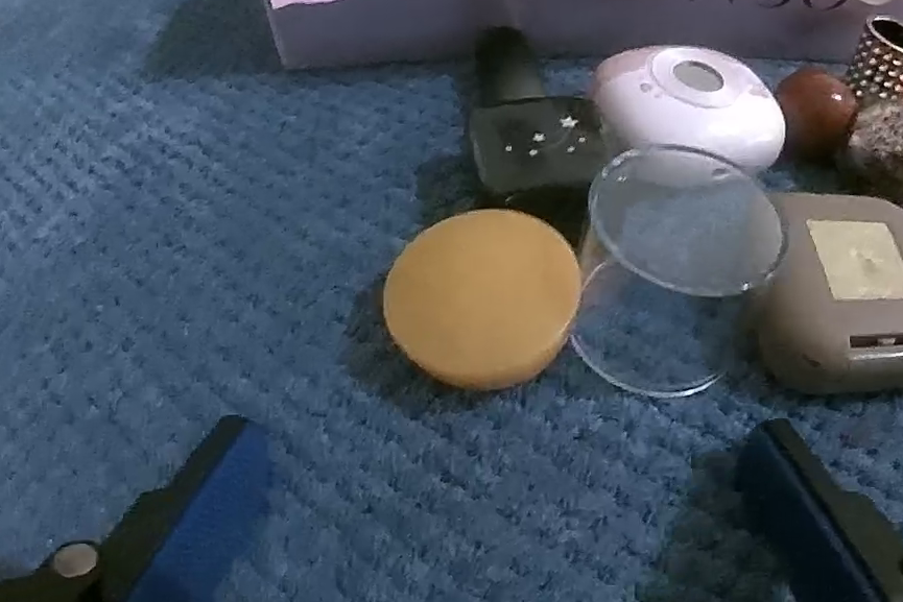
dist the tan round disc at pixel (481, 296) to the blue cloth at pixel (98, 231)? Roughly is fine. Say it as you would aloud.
eleven centimetres
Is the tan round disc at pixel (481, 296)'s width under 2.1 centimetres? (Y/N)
N
